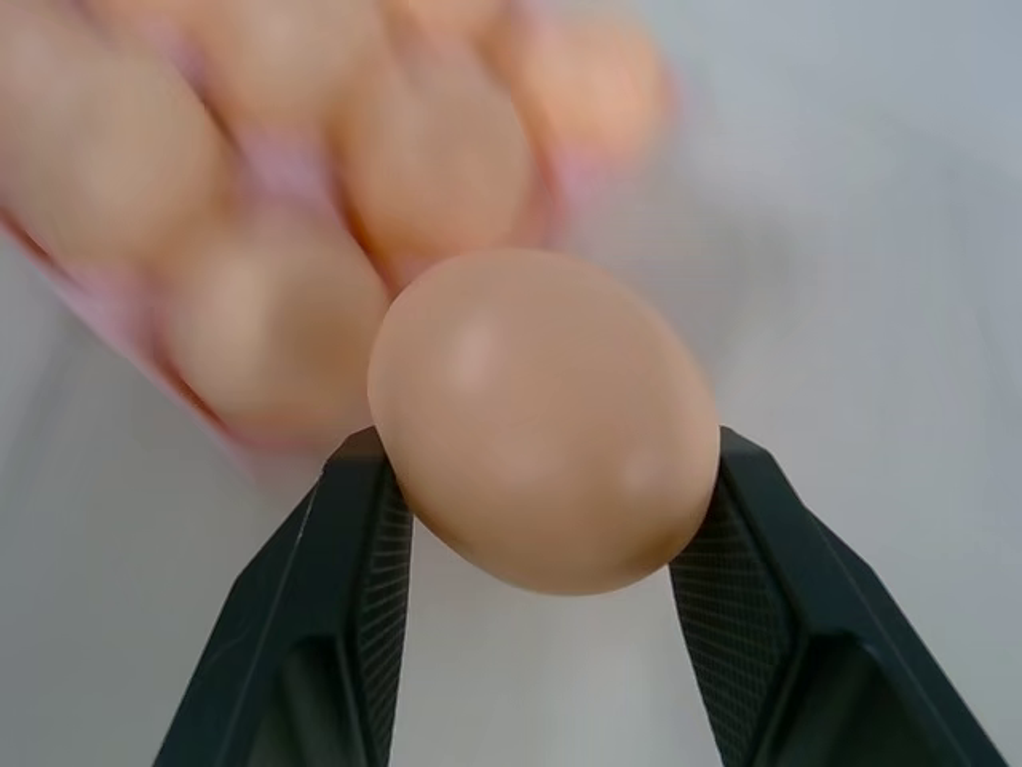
the egg at (x=545, y=414) - width: 1.9 inches
measured depth of the egg at (x=545, y=414): 2.8 inches
